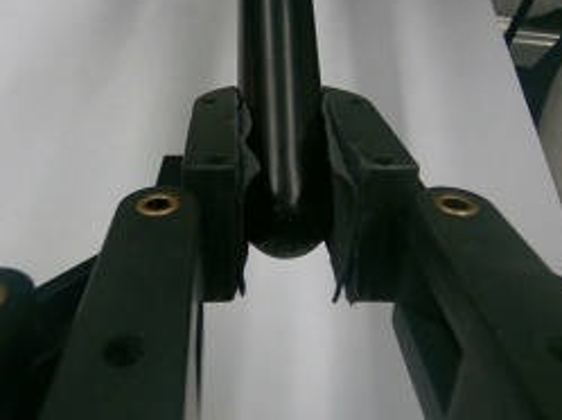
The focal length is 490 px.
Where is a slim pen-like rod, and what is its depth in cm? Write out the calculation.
Location: (278, 68)
Edges: (239, 68), (316, 65)
Apparent span = √((316 - 239)² + (68 - 65)²) = 77 px
True span ≈ 1.8 cm
Distance = focal length · true span / apparent span = 490 · 1.8 / 77 = 11.5 cm
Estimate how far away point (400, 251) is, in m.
0.081
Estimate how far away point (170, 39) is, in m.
0.249
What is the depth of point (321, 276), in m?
0.167
